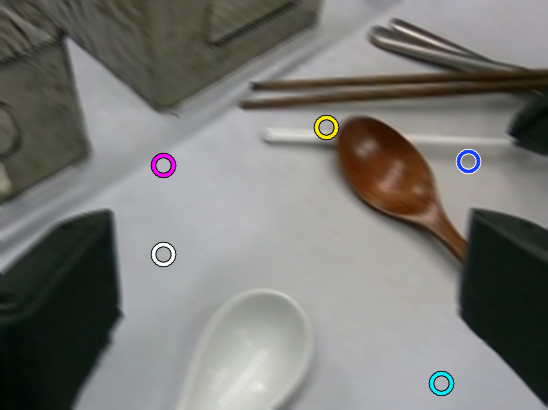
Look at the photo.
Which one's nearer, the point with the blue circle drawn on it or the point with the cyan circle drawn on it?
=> the point with the cyan circle drawn on it
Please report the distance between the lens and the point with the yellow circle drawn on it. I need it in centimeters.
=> around 28.3 centimetres
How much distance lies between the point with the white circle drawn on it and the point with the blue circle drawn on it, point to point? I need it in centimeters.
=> around 18.8 centimetres
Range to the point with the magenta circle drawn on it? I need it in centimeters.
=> around 25.0 centimetres
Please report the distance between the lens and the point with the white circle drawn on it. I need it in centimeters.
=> around 22.1 centimetres
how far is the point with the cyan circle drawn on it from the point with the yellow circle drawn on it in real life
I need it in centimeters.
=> around 15.4 centimetres
